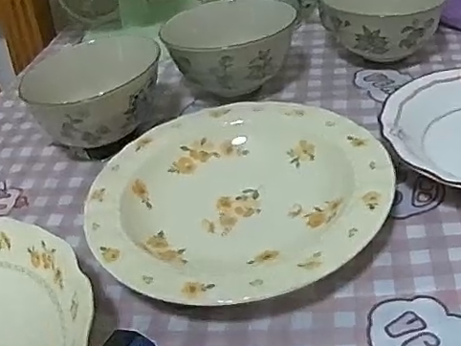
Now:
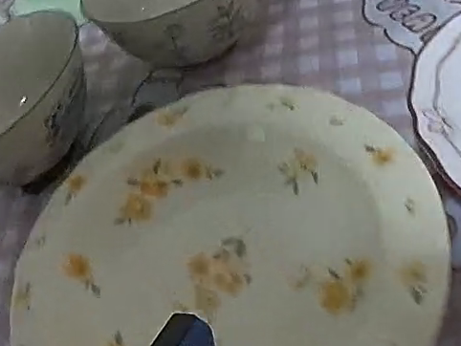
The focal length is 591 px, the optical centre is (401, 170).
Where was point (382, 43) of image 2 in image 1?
[365, 98]
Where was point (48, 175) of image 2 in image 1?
[113, 145]
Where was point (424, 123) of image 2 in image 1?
[387, 130]
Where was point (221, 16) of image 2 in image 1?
[259, 58]
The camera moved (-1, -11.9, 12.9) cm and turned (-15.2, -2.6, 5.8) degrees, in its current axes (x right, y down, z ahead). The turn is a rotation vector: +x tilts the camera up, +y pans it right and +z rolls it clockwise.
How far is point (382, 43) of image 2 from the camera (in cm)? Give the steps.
Same point in image 1: (365, 98)
Lens distortion: small
Corrected for the turn = (365, 98) rotated by (15.2, 2.6, -5.8) degrees = (374, -67)
Parallax in y = -67 - 43 = -110 px
Pixels from centre = -67 - 170 = -237 px
Depth = (focal length · move down - pixels from centre · move ahead) / parallax = (591 · (-11.9) - (-237) · 12.9) / (-110) = (-7032.9 - (-3057.3)) / (-110) = -3975.6 / (-110) = 36.1 cm
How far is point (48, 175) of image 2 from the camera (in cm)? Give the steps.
Same point in image 1: (113, 145)
Lens distortion: too large to triangulate
Depth ≈ 32.8 cm
